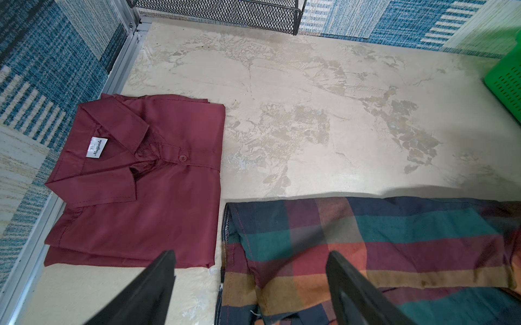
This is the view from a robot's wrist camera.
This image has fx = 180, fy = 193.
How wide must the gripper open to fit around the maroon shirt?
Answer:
24.5 cm
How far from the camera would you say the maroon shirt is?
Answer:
27.1 cm
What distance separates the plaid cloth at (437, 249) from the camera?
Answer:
26.3 cm
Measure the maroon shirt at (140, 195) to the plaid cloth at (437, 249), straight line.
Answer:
43.9 cm
